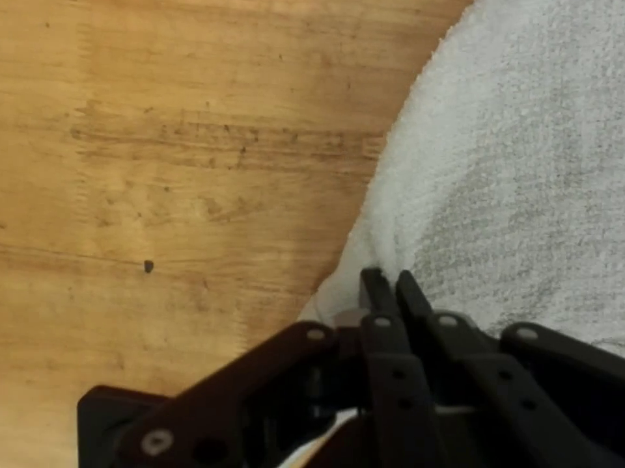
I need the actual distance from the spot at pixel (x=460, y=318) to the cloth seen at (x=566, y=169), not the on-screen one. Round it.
8 centimetres

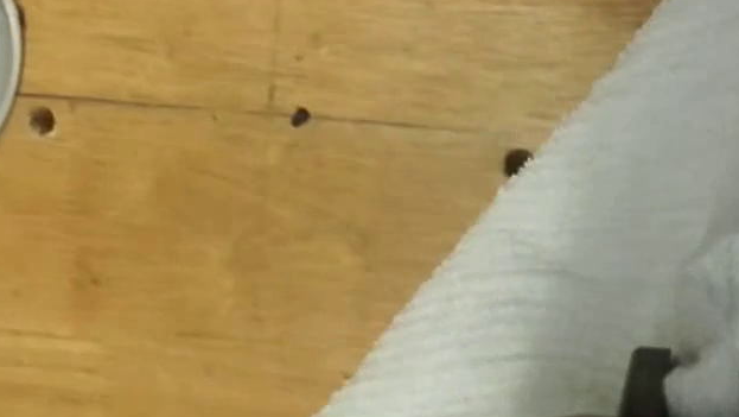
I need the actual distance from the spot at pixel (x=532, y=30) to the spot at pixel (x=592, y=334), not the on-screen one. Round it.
12 centimetres

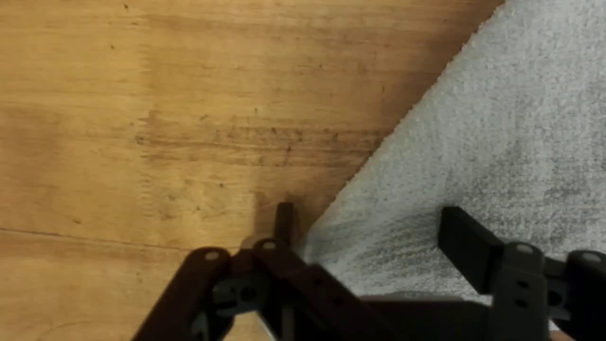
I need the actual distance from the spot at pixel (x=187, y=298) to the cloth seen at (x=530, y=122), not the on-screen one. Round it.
14 centimetres

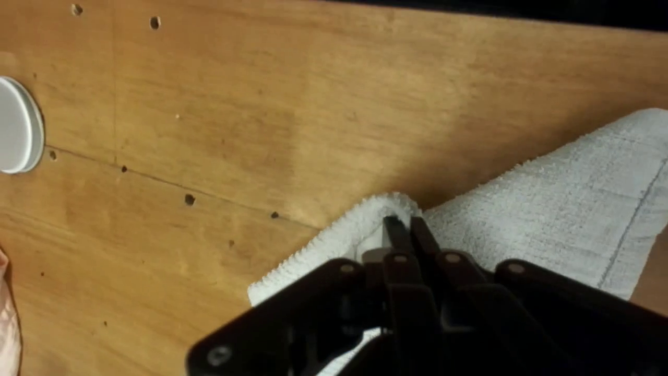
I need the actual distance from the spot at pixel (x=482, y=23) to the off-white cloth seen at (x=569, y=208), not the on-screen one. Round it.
10 centimetres

